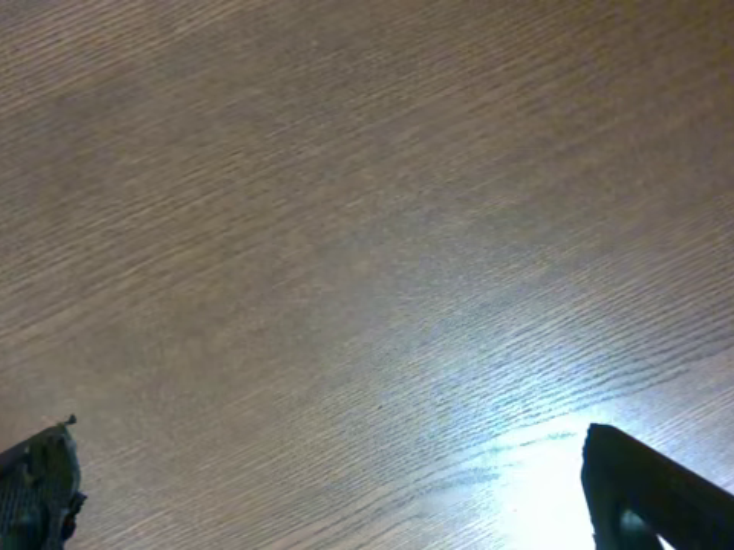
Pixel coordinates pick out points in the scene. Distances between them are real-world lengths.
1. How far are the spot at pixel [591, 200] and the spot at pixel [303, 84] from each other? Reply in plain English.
roughly 167 millimeters
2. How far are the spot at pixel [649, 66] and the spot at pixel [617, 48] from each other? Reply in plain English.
roughly 21 millimeters
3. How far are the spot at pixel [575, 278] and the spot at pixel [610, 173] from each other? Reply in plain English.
roughly 61 millimeters
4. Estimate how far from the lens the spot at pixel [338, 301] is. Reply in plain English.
About 255 millimeters.
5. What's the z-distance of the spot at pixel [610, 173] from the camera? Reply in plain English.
Depth: 284 millimeters.
